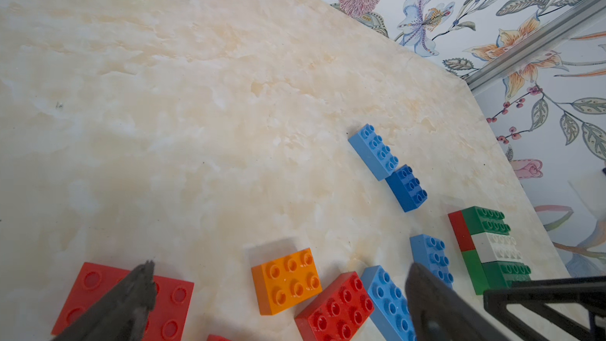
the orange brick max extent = 4.9 cm.
